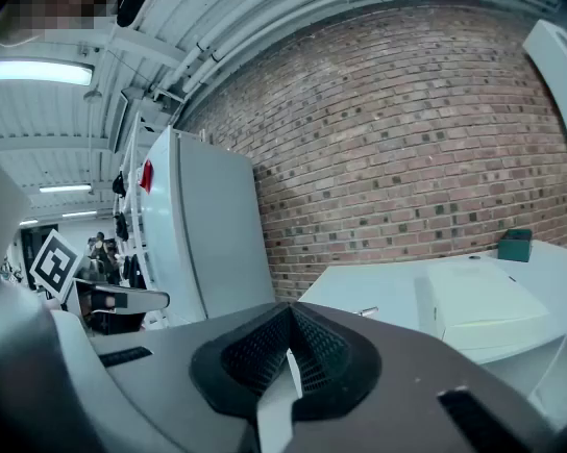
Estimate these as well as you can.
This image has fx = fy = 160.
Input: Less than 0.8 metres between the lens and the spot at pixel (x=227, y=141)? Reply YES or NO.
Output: NO.
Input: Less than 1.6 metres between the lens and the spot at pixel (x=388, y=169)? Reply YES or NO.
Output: YES.
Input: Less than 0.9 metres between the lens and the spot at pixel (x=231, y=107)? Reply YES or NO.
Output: NO.
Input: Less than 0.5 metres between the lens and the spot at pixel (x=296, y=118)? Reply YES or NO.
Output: NO.
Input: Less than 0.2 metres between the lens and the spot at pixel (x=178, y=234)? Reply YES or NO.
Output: NO.
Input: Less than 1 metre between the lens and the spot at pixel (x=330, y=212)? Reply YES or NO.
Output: YES.
